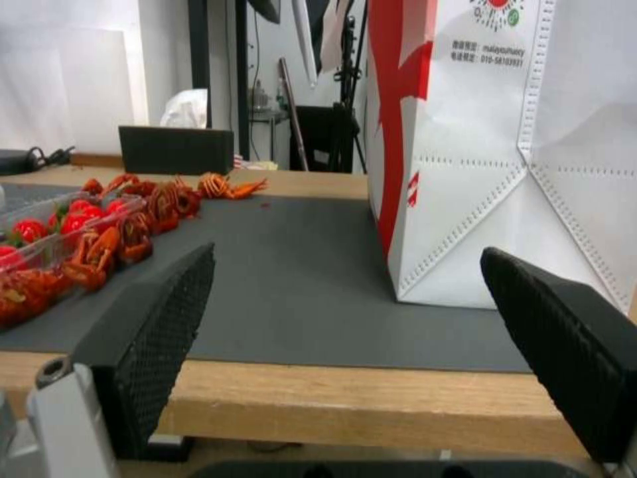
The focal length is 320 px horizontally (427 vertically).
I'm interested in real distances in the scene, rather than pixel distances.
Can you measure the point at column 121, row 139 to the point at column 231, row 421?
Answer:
It comes to 0.688 metres.
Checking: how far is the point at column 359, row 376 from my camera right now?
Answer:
The camera is 0.209 metres from the point at column 359, row 376.
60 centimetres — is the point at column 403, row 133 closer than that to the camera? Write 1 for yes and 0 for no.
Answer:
1
